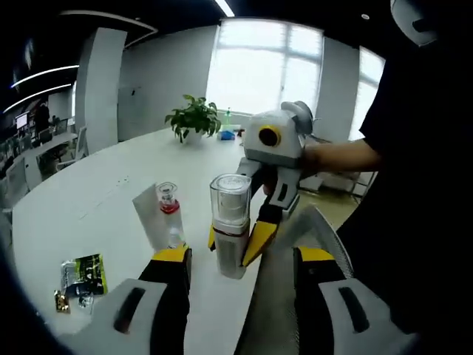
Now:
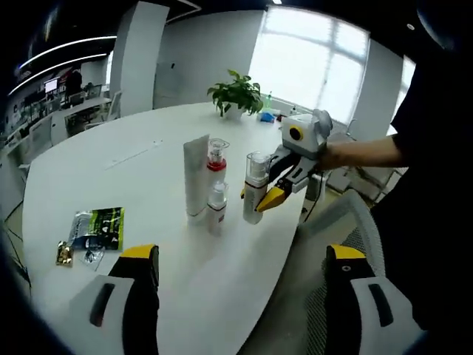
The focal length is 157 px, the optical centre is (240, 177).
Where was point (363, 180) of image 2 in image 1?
[337, 176]
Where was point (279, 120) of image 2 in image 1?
[240, 135]
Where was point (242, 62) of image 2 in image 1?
[199, 80]
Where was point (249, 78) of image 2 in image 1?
[204, 99]
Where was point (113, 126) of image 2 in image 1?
[82, 165]
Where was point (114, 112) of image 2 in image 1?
[81, 148]
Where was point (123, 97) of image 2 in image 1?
[88, 131]
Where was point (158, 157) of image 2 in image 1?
[124, 198]
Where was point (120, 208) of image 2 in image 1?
[98, 255]
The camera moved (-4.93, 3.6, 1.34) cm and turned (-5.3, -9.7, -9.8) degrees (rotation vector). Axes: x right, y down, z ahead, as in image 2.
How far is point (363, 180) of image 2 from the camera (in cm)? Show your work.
Same point in image 1: (337, 176)
Lens distortion: too large to triangulate
Depth by eye ≈ 192.2 cm
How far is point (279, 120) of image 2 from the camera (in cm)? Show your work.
Same point in image 1: (240, 135)
Lens distortion: too large to triangulate
Depth by eye ≈ 143.0 cm
